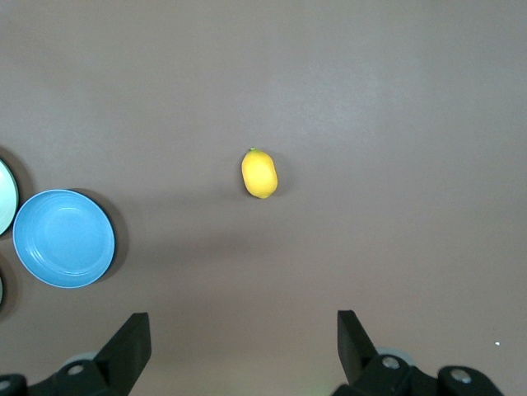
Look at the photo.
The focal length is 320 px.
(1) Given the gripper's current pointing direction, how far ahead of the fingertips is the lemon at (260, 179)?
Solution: 400 millimetres
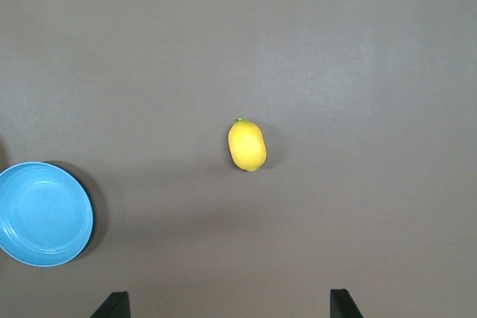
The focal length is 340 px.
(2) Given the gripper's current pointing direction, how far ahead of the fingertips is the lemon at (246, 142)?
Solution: 402 millimetres
